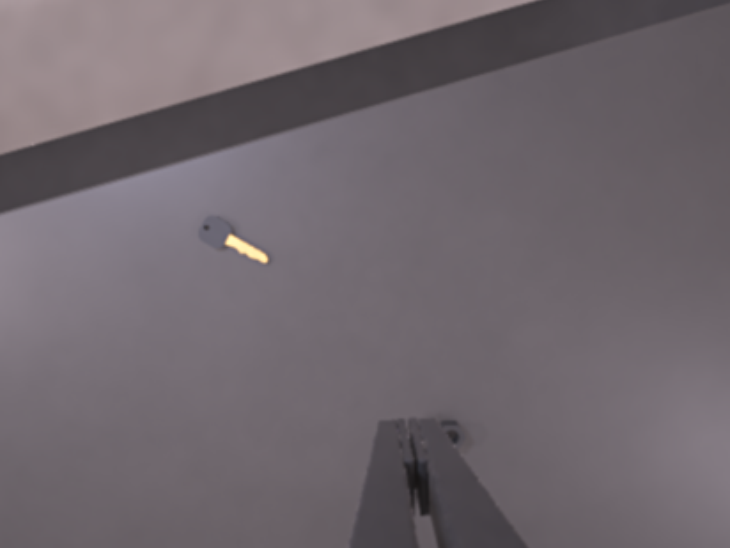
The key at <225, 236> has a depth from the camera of 364 millimeters.
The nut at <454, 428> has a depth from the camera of 378 millimeters.
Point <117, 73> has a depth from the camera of 870 millimeters.
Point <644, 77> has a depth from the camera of 367 millimeters.
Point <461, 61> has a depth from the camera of 1130 millimeters.
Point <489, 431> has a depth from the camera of 390 millimeters.
